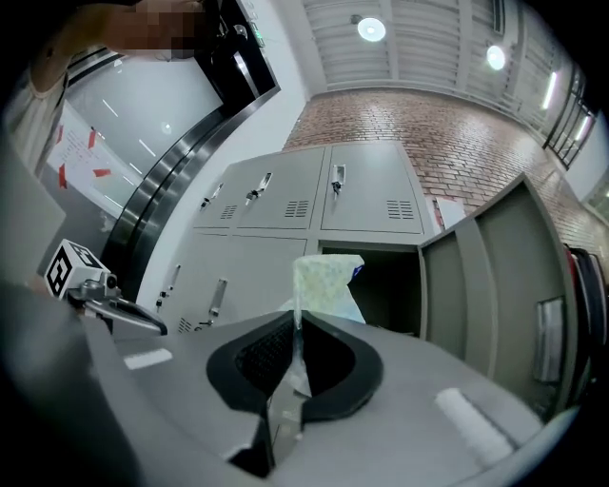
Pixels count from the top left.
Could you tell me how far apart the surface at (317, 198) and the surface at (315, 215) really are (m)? 0.064 meters
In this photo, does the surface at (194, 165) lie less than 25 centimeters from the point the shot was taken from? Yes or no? no
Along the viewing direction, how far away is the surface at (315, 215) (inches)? 15.6 inches
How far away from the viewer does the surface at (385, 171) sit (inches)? 15.8 inches
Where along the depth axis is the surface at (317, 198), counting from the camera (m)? 0.423 meters
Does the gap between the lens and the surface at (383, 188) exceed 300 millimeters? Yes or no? yes
